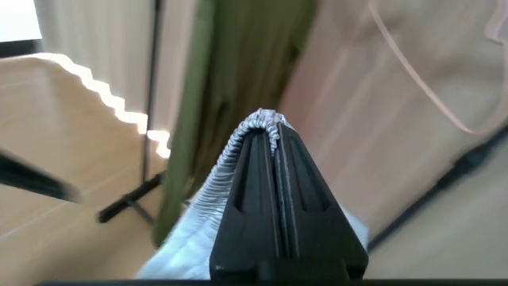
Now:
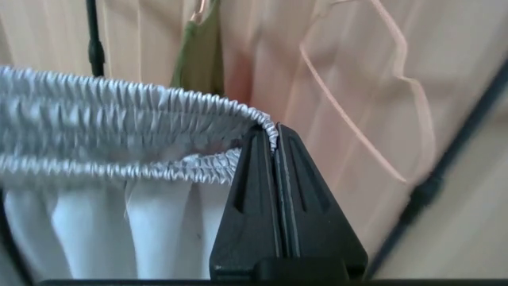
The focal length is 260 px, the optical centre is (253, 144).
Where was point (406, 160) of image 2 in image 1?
[444, 136]
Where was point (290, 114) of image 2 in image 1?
[339, 73]
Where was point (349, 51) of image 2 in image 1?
[419, 17]
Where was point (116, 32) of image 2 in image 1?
out of view
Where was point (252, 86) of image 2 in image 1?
[306, 39]
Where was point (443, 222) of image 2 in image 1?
[462, 201]
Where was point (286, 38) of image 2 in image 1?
out of view
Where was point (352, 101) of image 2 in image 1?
[406, 70]
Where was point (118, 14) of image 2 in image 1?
out of view
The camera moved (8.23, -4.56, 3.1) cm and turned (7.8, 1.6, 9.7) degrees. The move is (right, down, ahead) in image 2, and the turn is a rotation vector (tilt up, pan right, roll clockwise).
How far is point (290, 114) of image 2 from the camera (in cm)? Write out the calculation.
Same point in image 1: (339, 73)
Lens distortion: small
With the camera's turn undone = (339, 73) rotated by (-7.8, -1.6, -9.7) degrees = (319, 98)
Disparity in x = 319 - 290 = 29 px
Pixels from centre = 319 - 253 = 66 px
Depth = (focal length · move right - pixels from centre · move ahead) / disparity = (260 · 8.23 - 66 · 3.1) / 29 = (2139.8 - 204.6) / 29 = 1935.2 / 29 = 66.7 cm
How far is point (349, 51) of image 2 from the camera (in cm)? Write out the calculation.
Same point in image 1: (419, 17)
Lens distortion: small
With the camera's turn undone = (419, 17) rotated by (-7.8, -1.6, -9.7) degrees = (381, 37)
Disparity in x = 381 - 349 = 32 px
Pixels from centre = 381 - 253 = 128 px
Depth = (focal length · move right - pixels from centre · move ahead) / disparity = (260 · 8.23 - 128 · 3.1) / 32 = (2139.8 - 396.8) / 32 = 1743 / 32 = 54.5 cm
